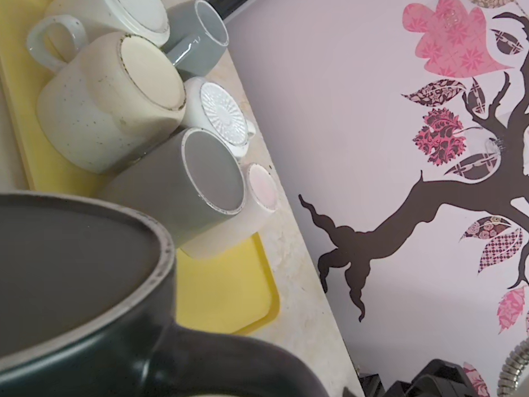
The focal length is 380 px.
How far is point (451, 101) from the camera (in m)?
0.620
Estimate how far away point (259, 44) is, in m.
0.736
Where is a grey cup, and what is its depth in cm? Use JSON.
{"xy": [196, 44], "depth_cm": 41.4}
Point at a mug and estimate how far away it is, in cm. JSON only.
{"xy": [109, 103], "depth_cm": 29.6}
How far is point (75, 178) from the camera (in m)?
0.330
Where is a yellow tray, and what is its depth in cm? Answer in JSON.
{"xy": [226, 287], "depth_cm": 44.9}
